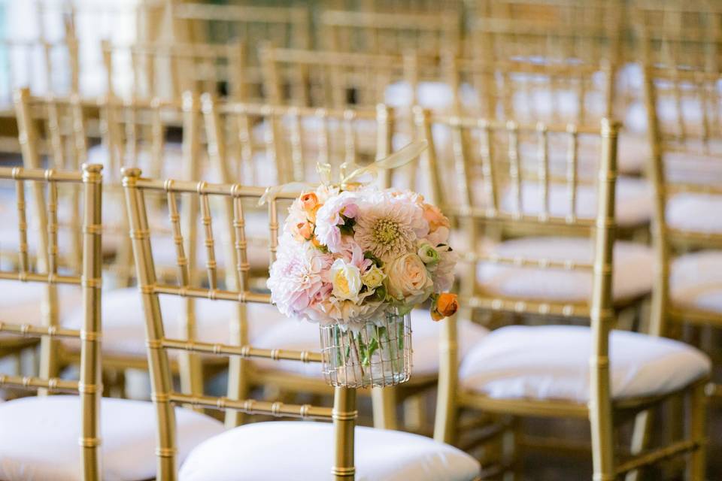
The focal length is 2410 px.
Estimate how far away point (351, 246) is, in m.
3.05
